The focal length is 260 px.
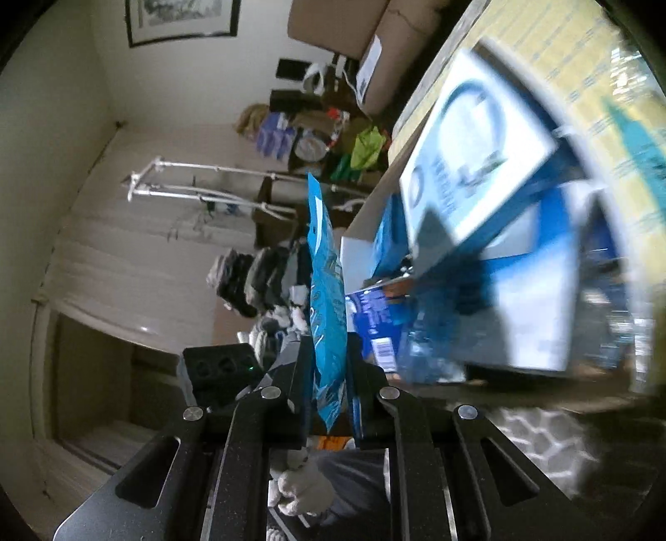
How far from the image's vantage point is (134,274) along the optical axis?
136.6cm

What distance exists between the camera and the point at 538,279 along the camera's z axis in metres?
0.10

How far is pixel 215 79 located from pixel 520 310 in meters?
2.25

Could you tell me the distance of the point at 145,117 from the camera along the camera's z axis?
161.3 cm

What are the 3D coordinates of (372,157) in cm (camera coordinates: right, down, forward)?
(25.4, -66.2, 132.0)

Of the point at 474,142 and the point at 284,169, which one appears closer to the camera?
the point at 474,142

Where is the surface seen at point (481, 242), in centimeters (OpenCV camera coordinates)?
(10.9, -2.3, 15.7)

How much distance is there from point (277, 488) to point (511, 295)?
0.23 m

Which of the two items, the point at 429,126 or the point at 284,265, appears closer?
the point at 429,126

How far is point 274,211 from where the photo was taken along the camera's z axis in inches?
49.65

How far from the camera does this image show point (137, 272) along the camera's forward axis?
1.37 metres

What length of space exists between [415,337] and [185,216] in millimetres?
1732

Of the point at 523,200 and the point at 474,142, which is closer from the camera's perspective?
the point at 523,200

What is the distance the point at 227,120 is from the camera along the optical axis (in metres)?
1.82

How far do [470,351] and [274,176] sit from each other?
51.34 inches

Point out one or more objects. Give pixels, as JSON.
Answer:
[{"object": "white drying rack", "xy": [200, 182]}, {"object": "table", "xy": [582, 54]}]

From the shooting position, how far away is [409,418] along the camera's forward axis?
0.206ft

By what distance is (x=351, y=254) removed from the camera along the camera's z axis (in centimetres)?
45.4
